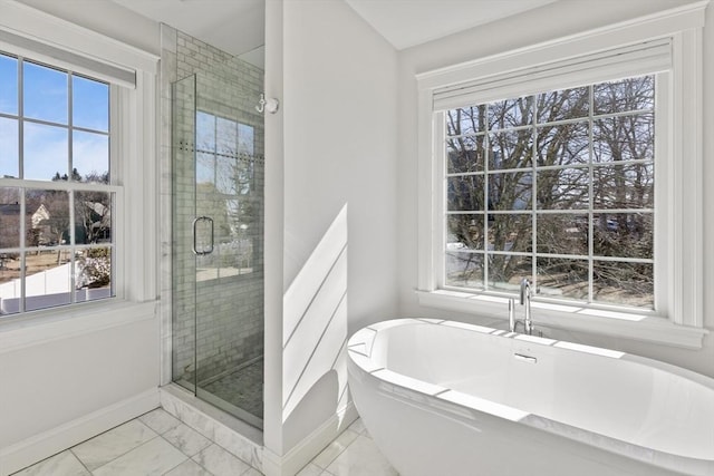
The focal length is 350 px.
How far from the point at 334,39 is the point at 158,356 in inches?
93.5

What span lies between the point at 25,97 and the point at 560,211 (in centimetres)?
316

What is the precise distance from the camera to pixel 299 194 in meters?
1.81

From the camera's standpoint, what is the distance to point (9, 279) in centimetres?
184

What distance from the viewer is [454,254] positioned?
8.64 feet

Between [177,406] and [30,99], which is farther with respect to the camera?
[177,406]

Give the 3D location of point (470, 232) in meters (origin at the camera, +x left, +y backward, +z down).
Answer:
(-0.84, -2.57, -0.04)

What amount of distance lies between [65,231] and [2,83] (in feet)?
2.68

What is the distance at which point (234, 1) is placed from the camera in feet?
6.99

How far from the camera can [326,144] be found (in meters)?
1.99

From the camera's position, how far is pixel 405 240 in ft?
8.88

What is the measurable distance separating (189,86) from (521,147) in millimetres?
2323

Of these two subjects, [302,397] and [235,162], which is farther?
[235,162]

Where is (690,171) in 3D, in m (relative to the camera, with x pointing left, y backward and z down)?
(-1.69, -1.76, -0.34)

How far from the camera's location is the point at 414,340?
2.21 meters

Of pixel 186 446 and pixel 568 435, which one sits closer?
pixel 568 435

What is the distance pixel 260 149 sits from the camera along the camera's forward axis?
7.23 feet

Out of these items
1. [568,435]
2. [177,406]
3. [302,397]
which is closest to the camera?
[568,435]

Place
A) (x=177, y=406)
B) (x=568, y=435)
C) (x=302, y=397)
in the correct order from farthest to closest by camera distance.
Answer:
(x=177, y=406)
(x=302, y=397)
(x=568, y=435)

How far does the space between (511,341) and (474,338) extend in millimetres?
206

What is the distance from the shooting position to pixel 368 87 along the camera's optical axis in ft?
7.70

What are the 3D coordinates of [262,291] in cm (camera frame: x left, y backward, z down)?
(58, -215, 33)

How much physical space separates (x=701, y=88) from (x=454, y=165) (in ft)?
4.38
